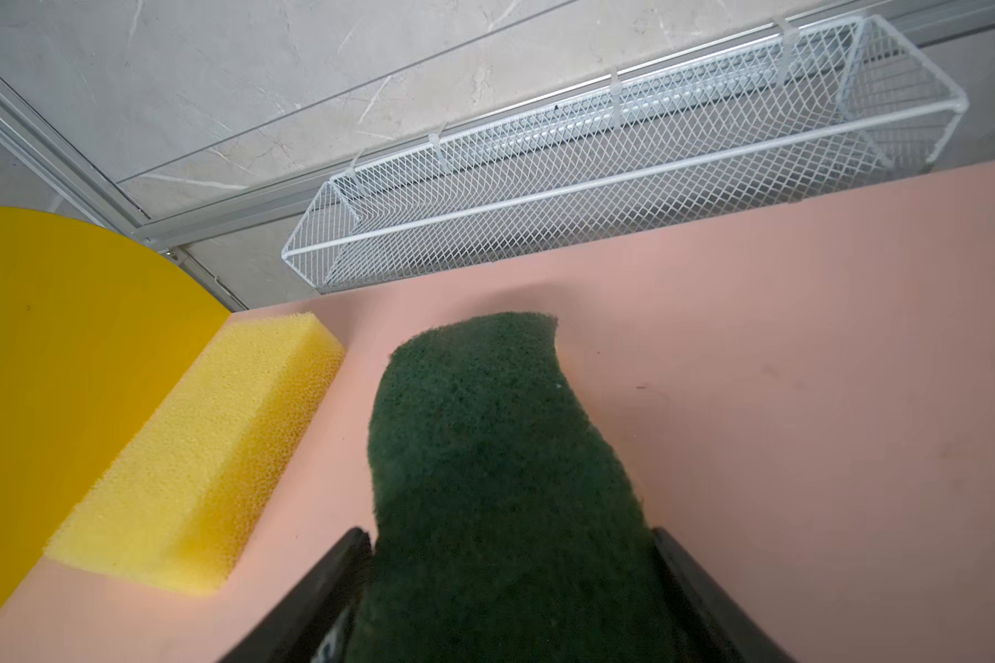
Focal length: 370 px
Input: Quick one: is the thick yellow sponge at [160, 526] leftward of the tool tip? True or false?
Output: True.
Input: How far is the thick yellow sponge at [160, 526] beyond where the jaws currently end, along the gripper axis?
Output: 2.8 centimetres.
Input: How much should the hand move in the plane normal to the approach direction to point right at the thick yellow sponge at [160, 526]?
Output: 12.1 centimetres to the left, 2.9 centimetres down.
